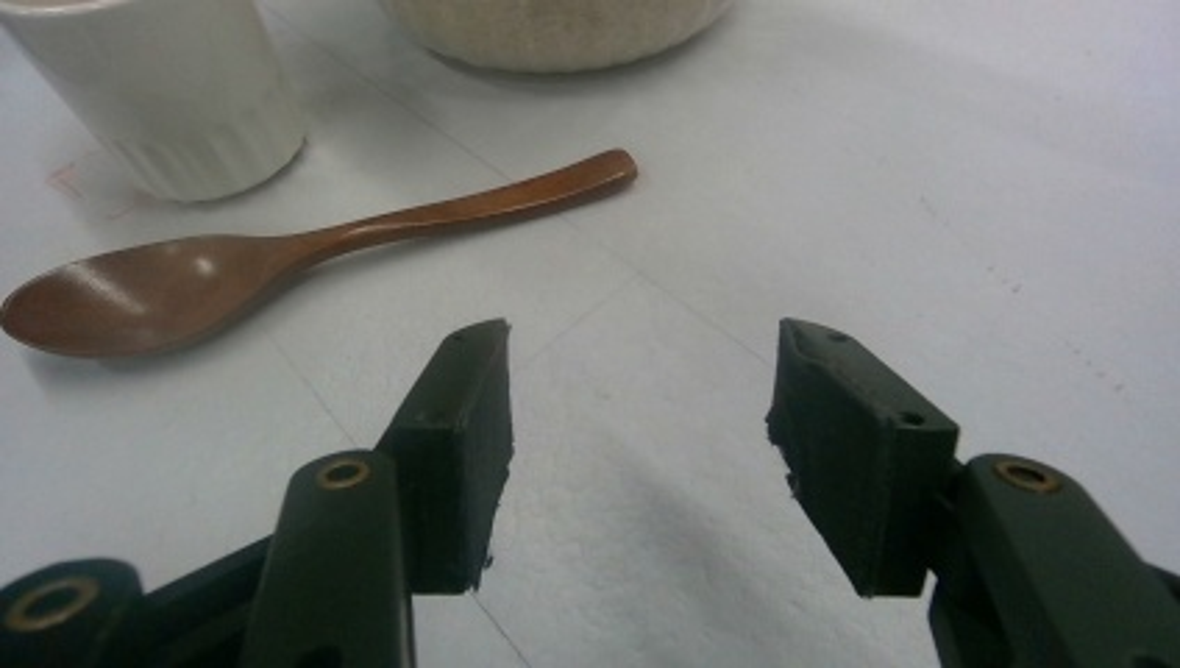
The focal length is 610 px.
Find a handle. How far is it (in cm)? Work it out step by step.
Pixel: (596, 176)
Opposite edges: (307, 256), (634, 167)
Span in pixels = √((634 − 307)² + (256 − 167)²) = 339 px
Physical span ≈ 10.8 cm
Depth = focal length × physical span / span in pixels = 610 × 10.8 / 339 = 19.4 cm
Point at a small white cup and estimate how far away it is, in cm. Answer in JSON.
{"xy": [162, 70], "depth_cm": 17.0}
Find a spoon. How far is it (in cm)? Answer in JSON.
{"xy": [137, 299], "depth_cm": 17.1}
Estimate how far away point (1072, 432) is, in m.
0.149
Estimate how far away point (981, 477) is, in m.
0.065
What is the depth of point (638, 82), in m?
0.243
